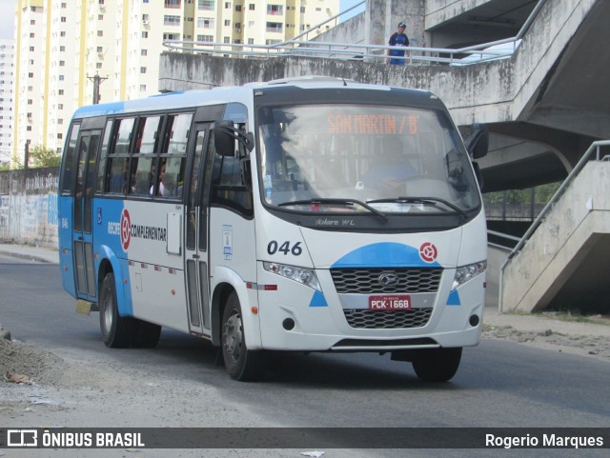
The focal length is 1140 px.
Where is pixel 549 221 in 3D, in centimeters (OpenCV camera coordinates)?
(453, -14, 2114)

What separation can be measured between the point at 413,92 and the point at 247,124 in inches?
69.5

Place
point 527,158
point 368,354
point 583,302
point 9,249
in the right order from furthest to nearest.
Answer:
point 9,249
point 527,158
point 583,302
point 368,354

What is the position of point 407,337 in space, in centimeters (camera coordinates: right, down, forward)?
(94, 99, 1044)

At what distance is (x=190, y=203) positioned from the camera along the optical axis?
12250 mm

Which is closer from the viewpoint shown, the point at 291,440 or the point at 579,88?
the point at 291,440

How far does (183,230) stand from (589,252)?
1022 centimetres

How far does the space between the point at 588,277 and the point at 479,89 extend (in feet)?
25.4

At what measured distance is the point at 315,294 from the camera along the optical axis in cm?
1027

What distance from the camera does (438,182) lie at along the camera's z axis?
432 inches

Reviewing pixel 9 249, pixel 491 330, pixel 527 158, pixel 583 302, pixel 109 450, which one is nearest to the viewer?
pixel 109 450

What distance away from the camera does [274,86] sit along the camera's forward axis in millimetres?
11328

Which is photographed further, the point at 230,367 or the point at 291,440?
the point at 230,367

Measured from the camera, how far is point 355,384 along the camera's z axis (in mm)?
11227

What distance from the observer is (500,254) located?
2762 cm

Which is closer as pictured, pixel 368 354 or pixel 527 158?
pixel 368 354

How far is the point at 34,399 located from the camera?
904cm

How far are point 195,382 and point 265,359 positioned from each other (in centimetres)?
70

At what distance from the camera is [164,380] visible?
10906 mm

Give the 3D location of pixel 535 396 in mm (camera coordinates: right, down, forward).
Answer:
(2110, 1538, 10453)

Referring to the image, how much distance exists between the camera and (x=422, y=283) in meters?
10.5

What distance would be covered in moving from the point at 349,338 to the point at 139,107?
5.30 meters

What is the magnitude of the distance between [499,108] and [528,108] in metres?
0.85
